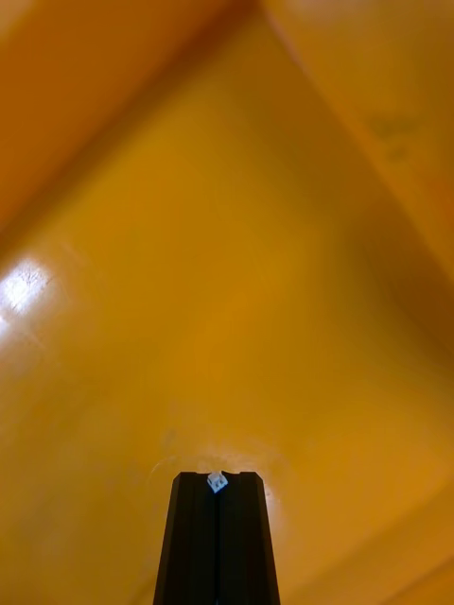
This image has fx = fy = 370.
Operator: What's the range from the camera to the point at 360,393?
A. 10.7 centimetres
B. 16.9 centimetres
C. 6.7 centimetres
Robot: B
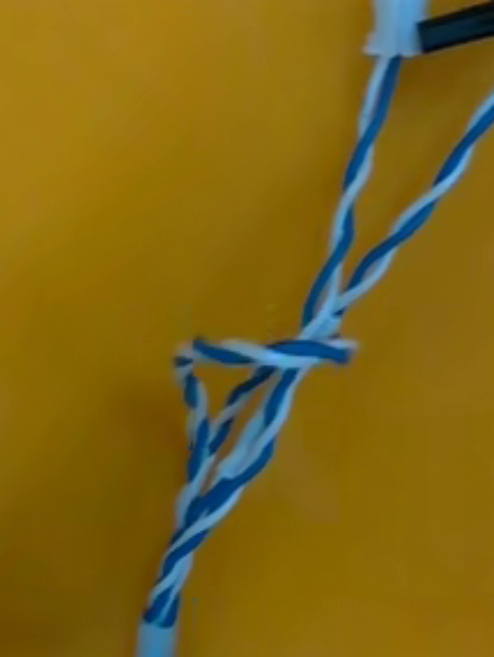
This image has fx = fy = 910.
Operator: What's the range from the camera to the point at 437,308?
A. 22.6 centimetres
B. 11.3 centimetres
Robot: B
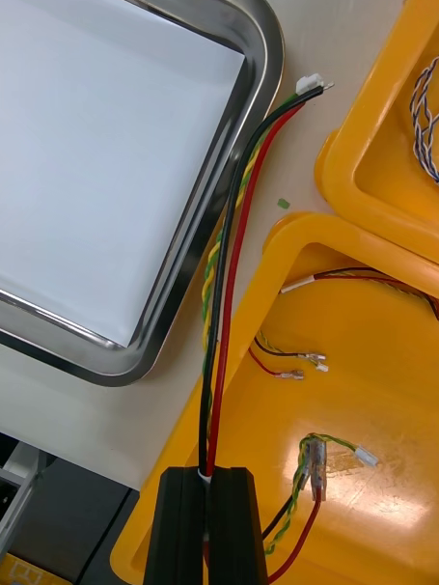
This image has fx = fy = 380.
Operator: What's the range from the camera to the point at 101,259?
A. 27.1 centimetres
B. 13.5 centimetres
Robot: A
